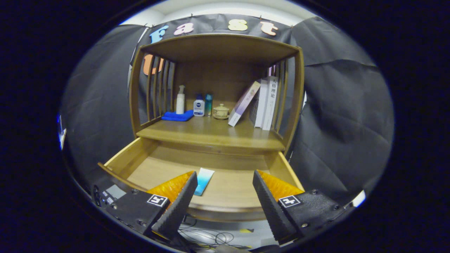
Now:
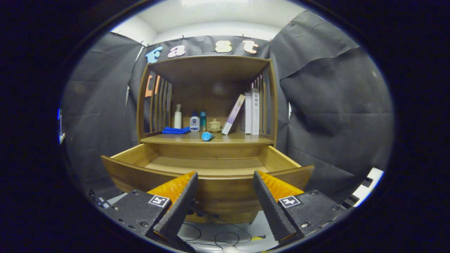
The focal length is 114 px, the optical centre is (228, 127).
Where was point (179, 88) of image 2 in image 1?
[183, 67]
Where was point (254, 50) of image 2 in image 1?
[273, 32]
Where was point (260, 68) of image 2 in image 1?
[283, 55]
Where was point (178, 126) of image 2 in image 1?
[181, 110]
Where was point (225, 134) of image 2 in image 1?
[232, 126]
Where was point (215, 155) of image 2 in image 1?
[218, 150]
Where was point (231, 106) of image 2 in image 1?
[242, 92]
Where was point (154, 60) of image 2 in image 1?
[158, 38]
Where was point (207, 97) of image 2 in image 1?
[216, 79]
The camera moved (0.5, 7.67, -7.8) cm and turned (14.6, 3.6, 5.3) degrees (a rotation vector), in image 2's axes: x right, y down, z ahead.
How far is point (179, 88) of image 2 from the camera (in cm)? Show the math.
Match in image 1: (183, 67)
Lens distortion: too large to triangulate
Depth ≈ 68.6 cm
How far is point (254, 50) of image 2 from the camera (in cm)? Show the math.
Match in image 1: (273, 32)
Lens distortion: too large to triangulate
Depth ≈ 86.5 cm
